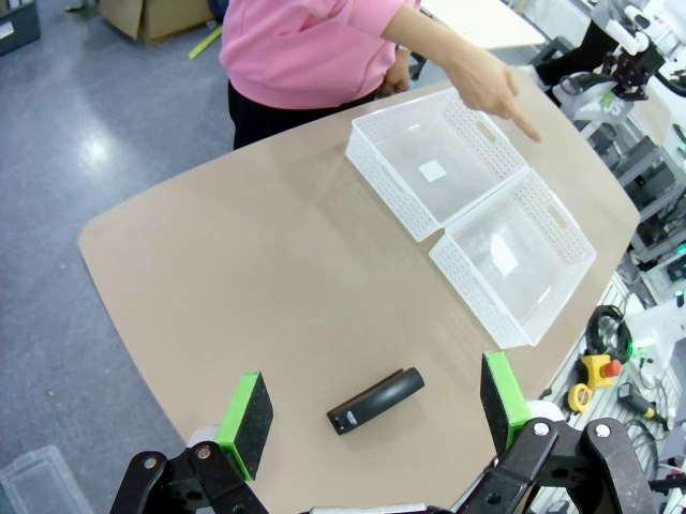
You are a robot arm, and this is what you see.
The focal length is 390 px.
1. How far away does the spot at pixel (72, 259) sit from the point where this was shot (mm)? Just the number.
1244
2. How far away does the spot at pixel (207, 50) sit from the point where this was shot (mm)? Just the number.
1898
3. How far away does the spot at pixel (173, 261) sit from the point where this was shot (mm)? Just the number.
470
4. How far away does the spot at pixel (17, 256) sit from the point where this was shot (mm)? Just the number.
1160
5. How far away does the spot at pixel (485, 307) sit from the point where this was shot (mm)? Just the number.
546
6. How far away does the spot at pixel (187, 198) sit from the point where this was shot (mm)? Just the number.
511
